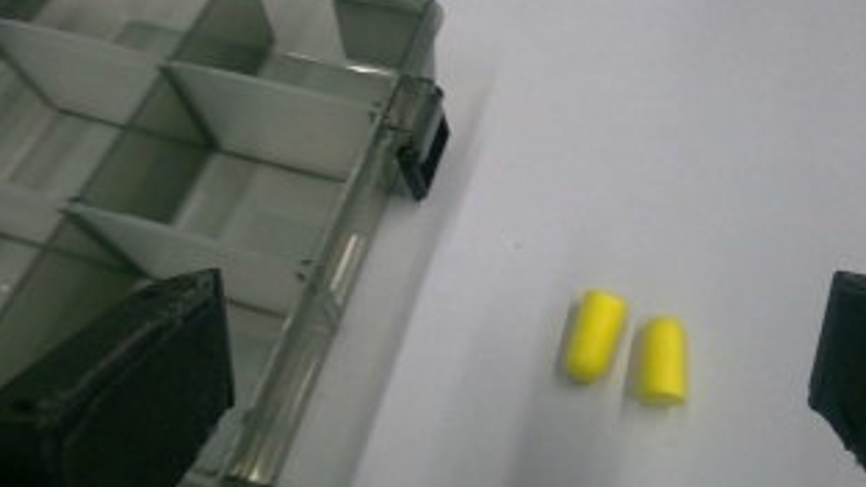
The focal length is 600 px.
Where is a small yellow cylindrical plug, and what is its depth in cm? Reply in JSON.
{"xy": [604, 308], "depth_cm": 17.0}
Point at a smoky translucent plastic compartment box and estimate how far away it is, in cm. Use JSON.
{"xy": [159, 92], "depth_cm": 16.8}
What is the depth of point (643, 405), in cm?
17.0
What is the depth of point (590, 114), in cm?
21.4
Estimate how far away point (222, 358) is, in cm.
8.1
